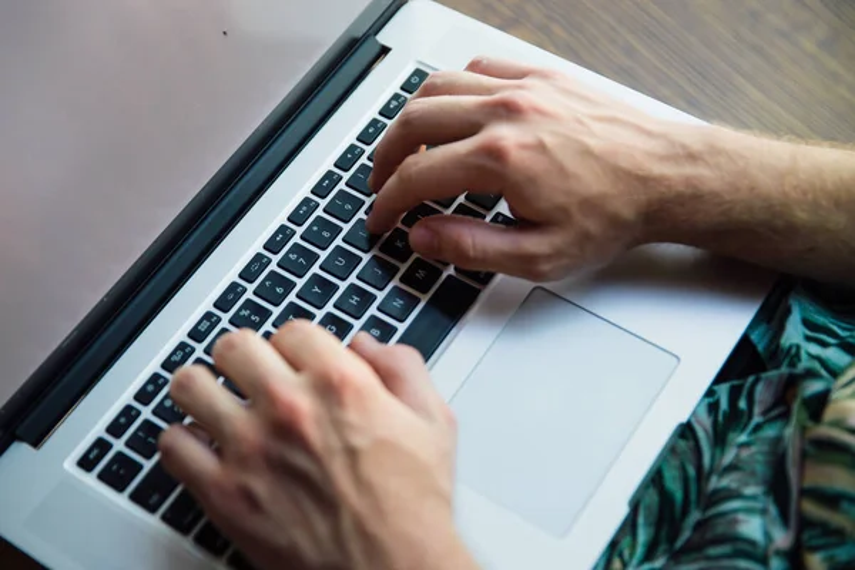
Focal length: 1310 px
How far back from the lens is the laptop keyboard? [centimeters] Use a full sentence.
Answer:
The distance between the camera and the laptop keyboard comes out to 66.3 centimetres.
